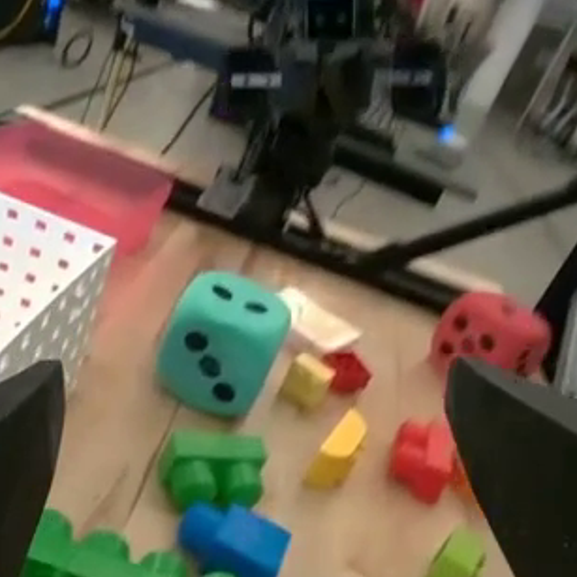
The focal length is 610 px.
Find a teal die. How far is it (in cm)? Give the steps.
Pixel: (228, 326)
Edges: (191, 407), (249, 281)
Size in the image = √((249 − 191)² + (407 − 281)²) = 139 px
Physical size ≈ 10.6 cm
Distance = focal length × physical size ÷ size in the image = 610 × 10.6 ÷ 139 = 46.5 cm
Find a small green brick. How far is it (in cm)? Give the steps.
Pixel: (211, 461)
Edges: (158, 469), (260, 469)
Size in the image = 260 − 158 = 102 px
Physical size ≈ 6.4 cm
Distance = focal length × physical size ÷ size in the image = 610 × 6.4 ÷ 102 = 38.3 cm
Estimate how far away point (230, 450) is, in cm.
38.4
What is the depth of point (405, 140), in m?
1.242
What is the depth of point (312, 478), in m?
0.421
